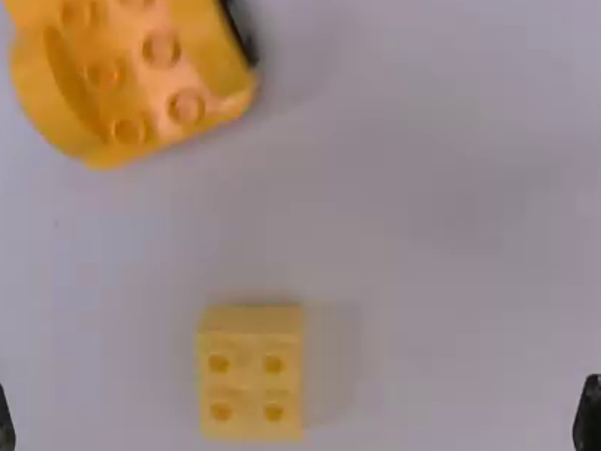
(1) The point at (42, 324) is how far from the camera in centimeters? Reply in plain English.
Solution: Its depth is about 19.2 cm.
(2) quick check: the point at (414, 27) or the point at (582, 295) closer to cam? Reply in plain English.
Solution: The point at (414, 27) is nearer the lens.
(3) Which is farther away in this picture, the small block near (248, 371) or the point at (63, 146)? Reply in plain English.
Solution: The small block near (248, 371) is deeper.
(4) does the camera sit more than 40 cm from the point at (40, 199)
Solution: no
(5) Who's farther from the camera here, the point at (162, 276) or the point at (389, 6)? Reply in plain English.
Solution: The point at (162, 276), it's more distant.
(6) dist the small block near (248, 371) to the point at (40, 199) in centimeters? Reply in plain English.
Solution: 8.2 cm or so.
